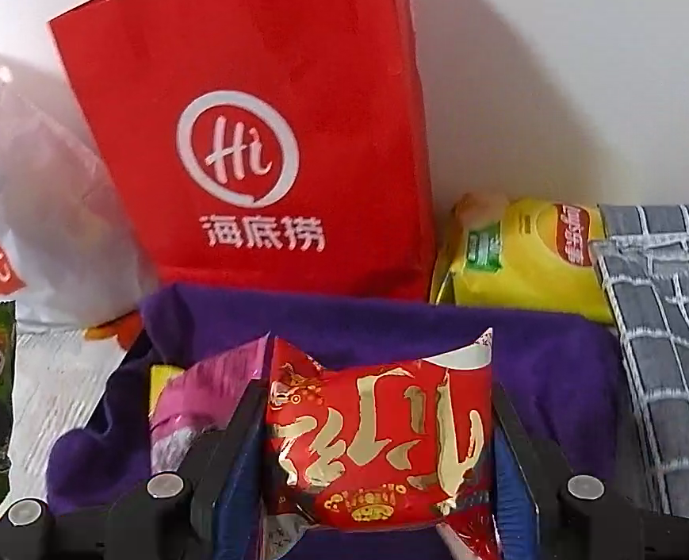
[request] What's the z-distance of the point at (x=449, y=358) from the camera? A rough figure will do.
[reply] 0.10 m.
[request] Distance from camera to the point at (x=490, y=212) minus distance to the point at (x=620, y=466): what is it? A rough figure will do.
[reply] 0.12 m.
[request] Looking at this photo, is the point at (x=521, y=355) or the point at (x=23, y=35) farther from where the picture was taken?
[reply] The point at (x=23, y=35).
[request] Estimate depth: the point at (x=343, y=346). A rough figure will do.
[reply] 0.36 m.
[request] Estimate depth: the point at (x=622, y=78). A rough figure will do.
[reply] 0.32 m.
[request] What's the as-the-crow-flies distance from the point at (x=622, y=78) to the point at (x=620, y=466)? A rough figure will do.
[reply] 0.29 m.
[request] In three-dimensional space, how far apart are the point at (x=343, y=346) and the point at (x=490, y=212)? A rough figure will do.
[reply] 0.15 m.
